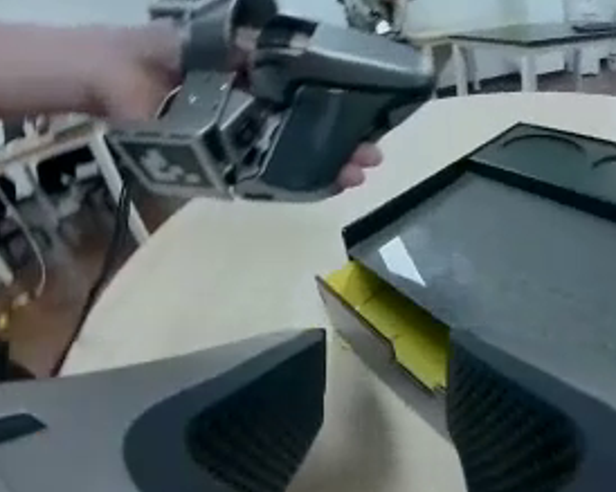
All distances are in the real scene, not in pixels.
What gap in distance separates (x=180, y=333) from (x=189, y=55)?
238 millimetres

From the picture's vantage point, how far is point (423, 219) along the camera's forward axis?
0.834ft

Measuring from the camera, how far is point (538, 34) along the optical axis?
125.0 centimetres

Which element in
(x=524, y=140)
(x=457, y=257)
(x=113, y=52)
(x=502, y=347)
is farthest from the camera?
(x=524, y=140)

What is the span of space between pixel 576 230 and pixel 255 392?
0.226 meters

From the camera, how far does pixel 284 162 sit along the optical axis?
0.654ft

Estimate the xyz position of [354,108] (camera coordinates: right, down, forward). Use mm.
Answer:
(26, -83, 193)

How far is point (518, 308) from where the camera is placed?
0.168 metres

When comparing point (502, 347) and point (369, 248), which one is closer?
point (502, 347)

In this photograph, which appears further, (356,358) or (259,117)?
(356,358)

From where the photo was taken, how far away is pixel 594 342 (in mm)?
134

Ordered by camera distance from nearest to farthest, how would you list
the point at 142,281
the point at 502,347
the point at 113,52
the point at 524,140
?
the point at 502,347 < the point at 113,52 < the point at 524,140 < the point at 142,281

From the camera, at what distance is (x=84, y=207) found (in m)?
2.652

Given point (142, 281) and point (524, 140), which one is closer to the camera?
point (524, 140)

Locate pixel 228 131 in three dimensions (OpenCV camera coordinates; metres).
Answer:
(-0.041, -0.055, 0.163)

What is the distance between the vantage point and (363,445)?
0.662 feet

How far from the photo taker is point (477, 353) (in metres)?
0.090

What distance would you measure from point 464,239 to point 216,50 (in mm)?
200

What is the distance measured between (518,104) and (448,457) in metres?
0.598

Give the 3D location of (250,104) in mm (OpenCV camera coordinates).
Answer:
(-32, -71, 167)

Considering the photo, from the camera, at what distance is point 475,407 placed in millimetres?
91

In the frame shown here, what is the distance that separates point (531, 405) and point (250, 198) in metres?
0.190

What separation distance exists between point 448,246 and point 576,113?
1.547 feet
